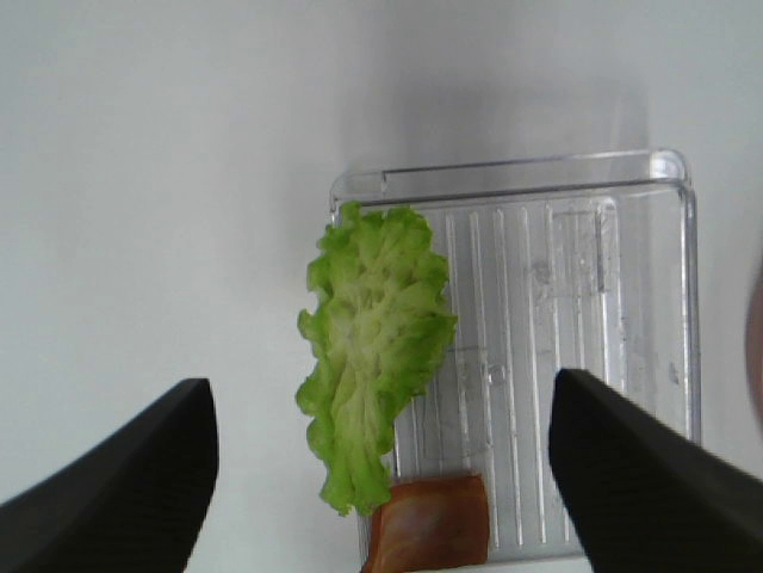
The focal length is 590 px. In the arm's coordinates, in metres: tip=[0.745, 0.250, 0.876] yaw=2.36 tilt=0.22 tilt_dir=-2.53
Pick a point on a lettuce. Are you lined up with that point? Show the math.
Lettuce: at (379, 328)
Spot straight below the gripper: (364, 307)
Gap right in the picture ≈ 0.006 m
Gap up in the picture ≈ -0.013 m
Picture right, in the arm's axes = (cos(yaw), sin(yaw)) = (cos(2.36), sin(2.36)) = (-0.710, 0.704)
Picture up, in the arm's axes = (-sin(yaw), cos(yaw)) = (-0.704, -0.710)
Move = gap right * picture right + gap up * picture up = 0.006 * (-0.710, 0.704) + (-0.013) * (-0.704, -0.710) = (0.005, 0.013) m
New position = tip + move = (0.745, 0.250) + (0.005, 0.013) = (0.750, 0.263) m
Distance to move = sqrt(0.005^2 + 0.013^2) = 0.014 m
Lined up (within 0.02 m)? 0.014 < 0.02, so yes
